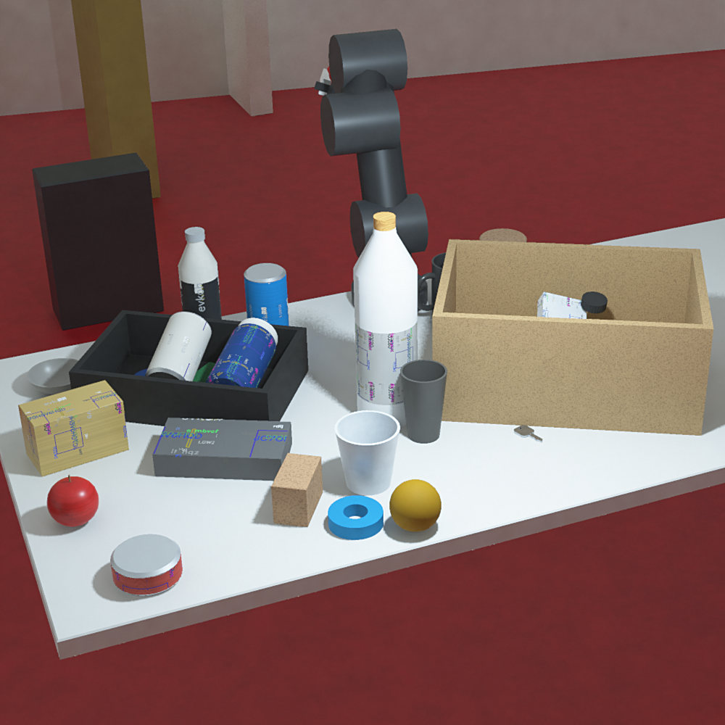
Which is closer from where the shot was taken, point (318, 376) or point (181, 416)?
point (181, 416)

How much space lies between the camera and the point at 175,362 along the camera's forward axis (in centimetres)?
194.7

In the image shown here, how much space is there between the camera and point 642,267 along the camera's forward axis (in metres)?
2.072

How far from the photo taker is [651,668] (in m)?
2.401

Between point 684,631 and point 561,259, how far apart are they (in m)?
0.812

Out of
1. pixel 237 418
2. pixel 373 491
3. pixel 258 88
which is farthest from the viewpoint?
pixel 258 88

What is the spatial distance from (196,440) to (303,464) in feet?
0.596

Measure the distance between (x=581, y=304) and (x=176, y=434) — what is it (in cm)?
64.3

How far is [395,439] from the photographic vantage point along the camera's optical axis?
177.6cm

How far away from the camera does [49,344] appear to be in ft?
11.501

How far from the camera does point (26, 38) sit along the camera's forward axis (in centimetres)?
498.3

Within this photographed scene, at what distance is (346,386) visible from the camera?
6.760 feet

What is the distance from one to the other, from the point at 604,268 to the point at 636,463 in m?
0.359

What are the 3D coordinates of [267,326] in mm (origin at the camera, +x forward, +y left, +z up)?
(2031, 141, 54)

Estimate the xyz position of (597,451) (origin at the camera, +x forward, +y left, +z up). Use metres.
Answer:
(1.888, -0.326, -0.123)

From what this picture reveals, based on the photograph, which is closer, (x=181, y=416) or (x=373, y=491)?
(x=373, y=491)

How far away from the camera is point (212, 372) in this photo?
6.386ft
